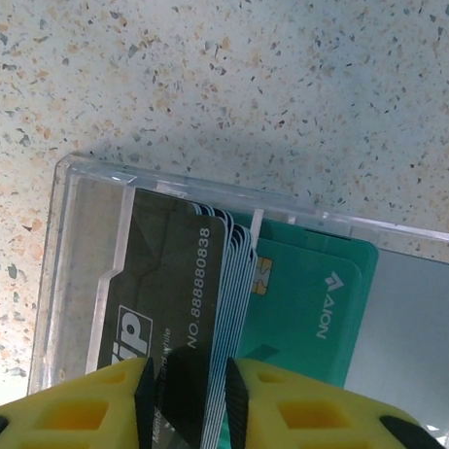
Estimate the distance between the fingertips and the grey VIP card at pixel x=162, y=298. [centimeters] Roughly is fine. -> approx. 2 centimeters
